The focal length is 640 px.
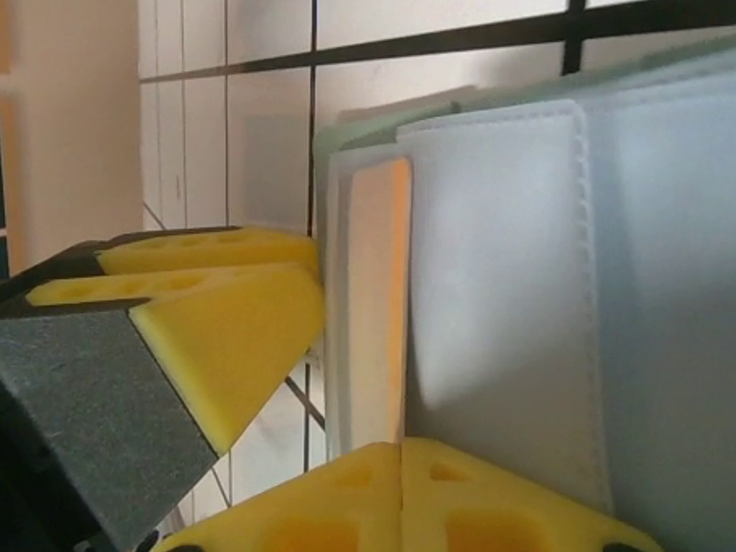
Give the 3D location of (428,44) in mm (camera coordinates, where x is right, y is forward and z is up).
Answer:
(11, 117, 43)

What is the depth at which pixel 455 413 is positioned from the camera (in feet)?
0.312

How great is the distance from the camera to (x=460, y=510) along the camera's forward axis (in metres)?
0.071

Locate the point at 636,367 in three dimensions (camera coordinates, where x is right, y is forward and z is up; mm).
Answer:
(29, 68, -10)

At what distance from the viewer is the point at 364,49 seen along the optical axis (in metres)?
0.142

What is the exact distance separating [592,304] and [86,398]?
0.101 m

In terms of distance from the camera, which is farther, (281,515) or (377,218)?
(377,218)

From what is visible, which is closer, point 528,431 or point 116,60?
point 528,431

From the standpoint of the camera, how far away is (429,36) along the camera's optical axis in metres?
0.117

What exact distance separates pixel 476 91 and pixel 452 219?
2.5cm

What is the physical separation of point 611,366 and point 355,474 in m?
0.034

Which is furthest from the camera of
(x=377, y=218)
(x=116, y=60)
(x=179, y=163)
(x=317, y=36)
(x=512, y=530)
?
(x=116, y=60)

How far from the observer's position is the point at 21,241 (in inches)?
22.67

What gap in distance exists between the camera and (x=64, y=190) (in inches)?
22.70

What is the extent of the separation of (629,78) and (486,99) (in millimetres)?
33

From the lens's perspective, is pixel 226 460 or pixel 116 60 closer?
pixel 226 460

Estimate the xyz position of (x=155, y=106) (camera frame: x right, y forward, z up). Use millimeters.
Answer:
(-150, 450, 120)

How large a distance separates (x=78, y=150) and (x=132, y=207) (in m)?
0.067

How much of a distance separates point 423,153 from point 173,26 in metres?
0.310

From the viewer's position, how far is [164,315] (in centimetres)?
12.5

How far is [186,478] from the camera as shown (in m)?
0.133

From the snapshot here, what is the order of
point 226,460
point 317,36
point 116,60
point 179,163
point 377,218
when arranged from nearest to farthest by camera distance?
point 377,218
point 317,36
point 226,460
point 179,163
point 116,60

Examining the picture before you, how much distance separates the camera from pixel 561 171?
0.075 metres
